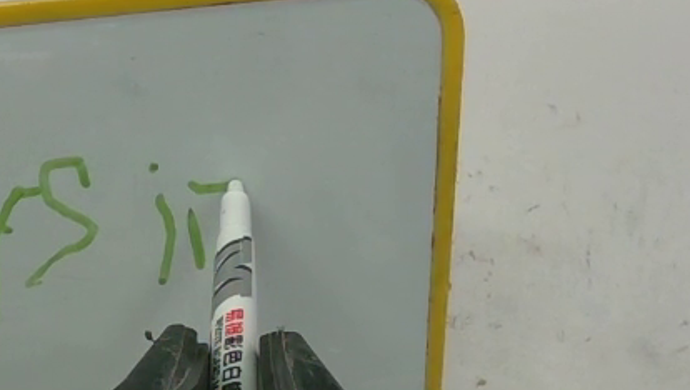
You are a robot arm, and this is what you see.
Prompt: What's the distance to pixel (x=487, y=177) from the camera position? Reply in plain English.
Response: 16.9 inches, roughly.

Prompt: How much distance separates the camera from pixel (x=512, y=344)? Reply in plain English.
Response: Looks like 14.2 inches.

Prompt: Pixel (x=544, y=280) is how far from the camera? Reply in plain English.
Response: About 15.2 inches from the camera.

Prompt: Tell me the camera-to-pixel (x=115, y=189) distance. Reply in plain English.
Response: Estimated at 8.0 inches.

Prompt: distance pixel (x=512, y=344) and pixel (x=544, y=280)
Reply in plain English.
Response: Roughly 1.7 inches.

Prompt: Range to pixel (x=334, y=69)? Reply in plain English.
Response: It's about 7.9 inches away.

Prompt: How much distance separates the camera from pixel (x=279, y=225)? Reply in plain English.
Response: I'd estimate 8.5 inches.

